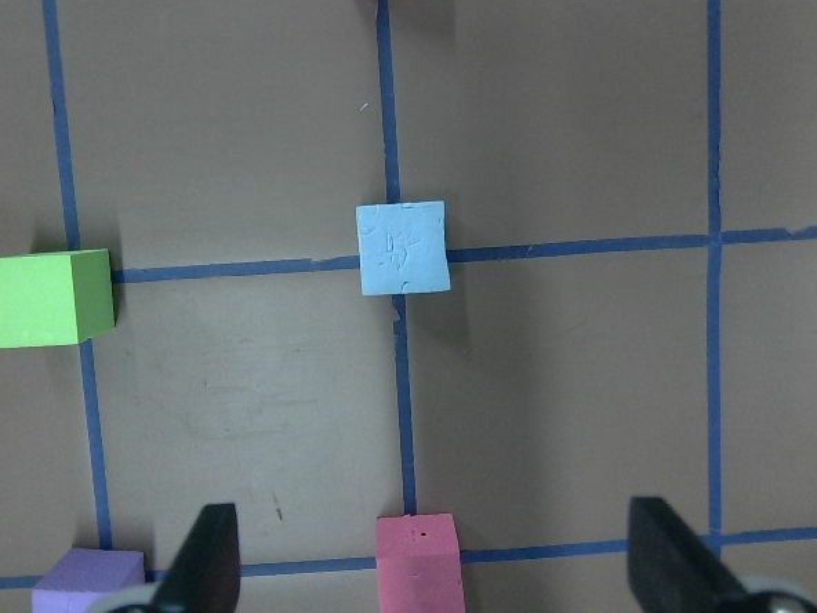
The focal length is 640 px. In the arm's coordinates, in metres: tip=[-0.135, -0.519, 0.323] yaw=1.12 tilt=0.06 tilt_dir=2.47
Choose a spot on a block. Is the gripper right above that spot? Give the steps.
Block: pixel (42, 298)
Going straight down, the gripper lands at: (393, 337)
Offset right in the picture ≈ -0.233 m
Offset up in the picture ≈ 0.039 m
Picture right, in the arm's axes = (cos(yaw), sin(yaw)) = (cos(1.12), sin(1.12)) = (0.436, 0.900)
Picture up, in the arm's axes = (-sin(yaw), cos(yaw)) = (-0.900, 0.436)
Move = offset right × picture right + offset up × picture up = -0.233 × (0.436, 0.900) + 0.039 × (-0.900, 0.436) = (-0.137, -0.193) m
Goal = tip + move = (-0.135, -0.519) + (-0.137, -0.193) = (-0.272, -0.712) m
Length of the move = √((-0.137)² + (-0.193)²) = 0.237 m
Lined up (within 0.02 m)? 0.237 ≥ 0.02, so no
